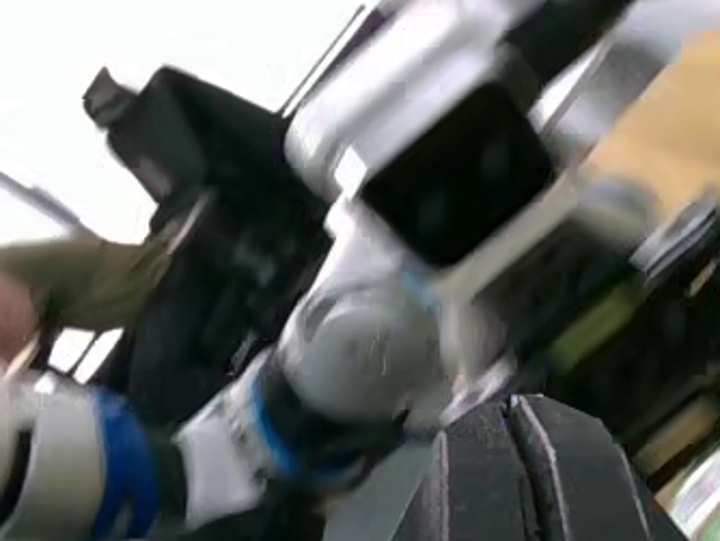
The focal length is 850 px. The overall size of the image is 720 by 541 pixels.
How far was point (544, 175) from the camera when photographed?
0.177 metres

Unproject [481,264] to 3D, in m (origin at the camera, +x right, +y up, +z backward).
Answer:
(0.026, 0.001, -0.182)

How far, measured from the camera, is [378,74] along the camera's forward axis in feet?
0.589

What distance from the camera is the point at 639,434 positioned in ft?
0.620

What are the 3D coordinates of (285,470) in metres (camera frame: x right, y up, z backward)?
(-0.032, -0.086, -0.359)

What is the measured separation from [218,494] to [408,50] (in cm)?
24.8

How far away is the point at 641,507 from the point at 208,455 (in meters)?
0.322

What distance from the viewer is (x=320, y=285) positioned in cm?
30.9

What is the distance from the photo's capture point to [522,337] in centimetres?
19.2

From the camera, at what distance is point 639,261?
18.5cm

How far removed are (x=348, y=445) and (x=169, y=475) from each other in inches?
3.07

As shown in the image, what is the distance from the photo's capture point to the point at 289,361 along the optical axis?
32.6 centimetres

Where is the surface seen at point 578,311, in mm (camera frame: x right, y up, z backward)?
(49, -9, -187)

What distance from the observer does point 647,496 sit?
7.3 cm

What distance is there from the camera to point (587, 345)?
18.9 cm
